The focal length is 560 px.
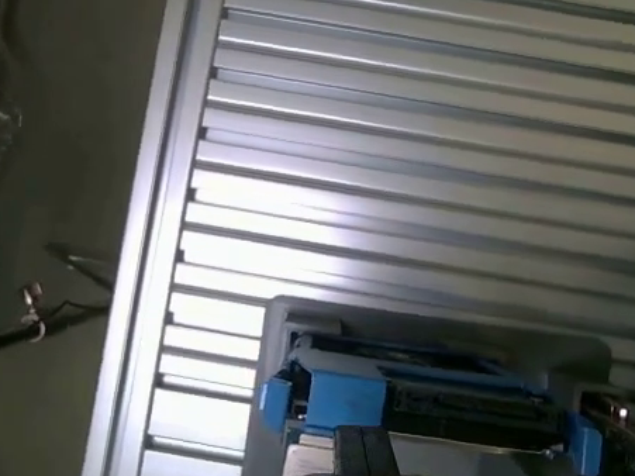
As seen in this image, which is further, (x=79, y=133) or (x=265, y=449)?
(x=79, y=133)

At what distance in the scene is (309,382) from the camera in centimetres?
19.6

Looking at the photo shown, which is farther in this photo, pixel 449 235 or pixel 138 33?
pixel 138 33

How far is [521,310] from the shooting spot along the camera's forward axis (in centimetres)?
34.7

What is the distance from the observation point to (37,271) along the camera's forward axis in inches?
46.45

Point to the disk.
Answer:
[420, 393]

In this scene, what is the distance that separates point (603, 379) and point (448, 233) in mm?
130

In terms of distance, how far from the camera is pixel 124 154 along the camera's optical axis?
1183 millimetres

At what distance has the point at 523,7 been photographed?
1.153 ft

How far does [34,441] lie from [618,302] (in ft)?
3.945

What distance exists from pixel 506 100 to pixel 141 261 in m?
0.254

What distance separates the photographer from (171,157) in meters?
0.359

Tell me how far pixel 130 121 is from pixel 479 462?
106.0 cm

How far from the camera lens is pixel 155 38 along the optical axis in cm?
119.2

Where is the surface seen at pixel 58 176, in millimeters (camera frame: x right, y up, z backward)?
(-559, 132, -1187)

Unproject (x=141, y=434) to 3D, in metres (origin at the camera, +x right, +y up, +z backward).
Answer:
(-0.111, -0.124, -0.350)

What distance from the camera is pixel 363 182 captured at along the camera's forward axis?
351 mm
